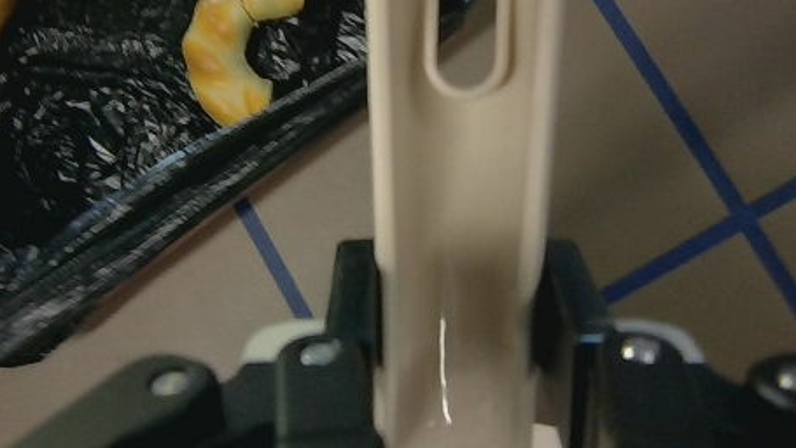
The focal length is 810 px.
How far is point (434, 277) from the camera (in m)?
0.16
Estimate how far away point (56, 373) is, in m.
0.49
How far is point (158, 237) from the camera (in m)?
0.46
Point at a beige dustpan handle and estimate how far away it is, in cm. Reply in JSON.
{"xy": [462, 154], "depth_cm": 14.6}
